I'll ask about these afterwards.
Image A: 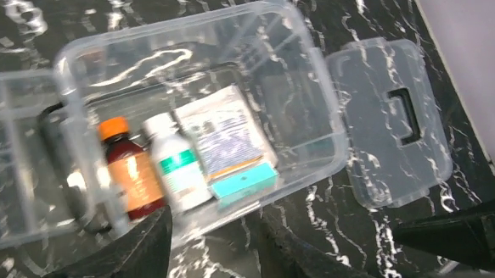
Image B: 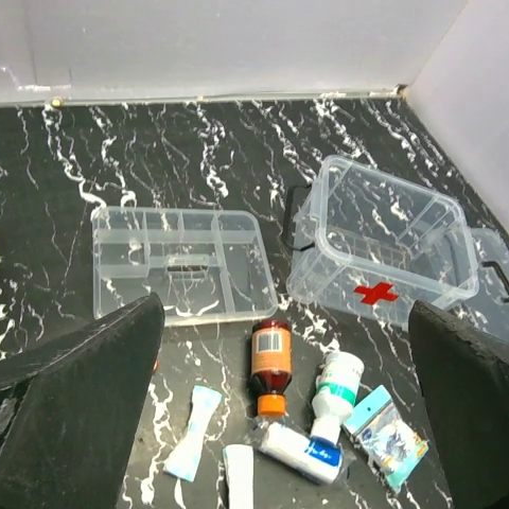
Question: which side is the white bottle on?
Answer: Right.

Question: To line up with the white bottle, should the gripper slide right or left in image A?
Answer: Left.

